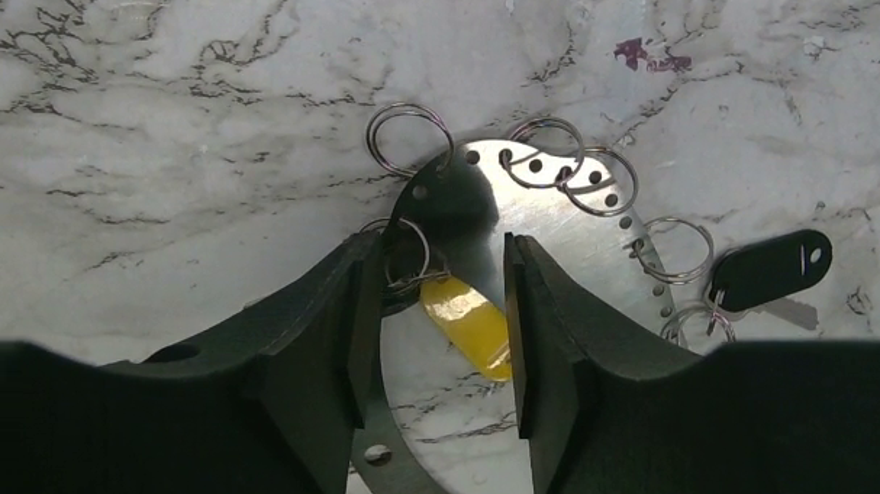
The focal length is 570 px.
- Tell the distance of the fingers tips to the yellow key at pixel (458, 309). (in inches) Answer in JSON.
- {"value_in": 1.4}
